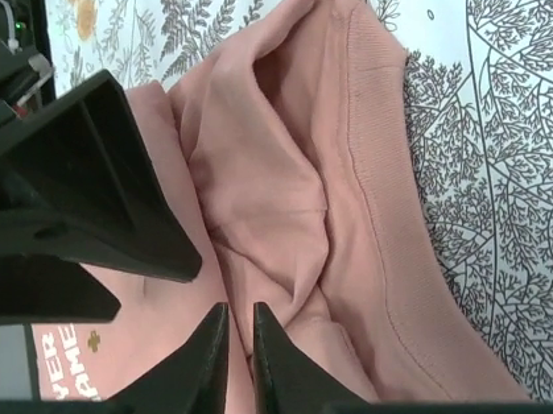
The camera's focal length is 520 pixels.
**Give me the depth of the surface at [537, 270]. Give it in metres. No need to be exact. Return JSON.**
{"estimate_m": 0.15}

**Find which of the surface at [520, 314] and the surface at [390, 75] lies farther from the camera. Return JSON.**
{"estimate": "surface at [390, 75]"}

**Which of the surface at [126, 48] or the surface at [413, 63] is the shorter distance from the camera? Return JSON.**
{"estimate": "surface at [413, 63]"}

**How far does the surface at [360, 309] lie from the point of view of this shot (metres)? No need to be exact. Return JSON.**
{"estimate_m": 0.20}

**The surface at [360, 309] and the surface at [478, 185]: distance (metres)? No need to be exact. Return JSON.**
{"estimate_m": 0.06}

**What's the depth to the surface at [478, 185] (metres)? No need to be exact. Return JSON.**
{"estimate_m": 0.17}

